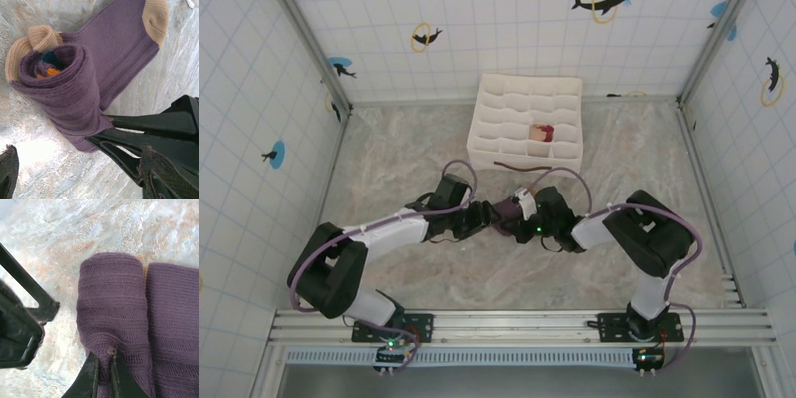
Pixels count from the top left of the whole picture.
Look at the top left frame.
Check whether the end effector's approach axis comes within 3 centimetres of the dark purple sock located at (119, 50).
no
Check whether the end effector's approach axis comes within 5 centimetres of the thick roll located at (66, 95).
yes
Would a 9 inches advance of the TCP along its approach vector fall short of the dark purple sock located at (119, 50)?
no
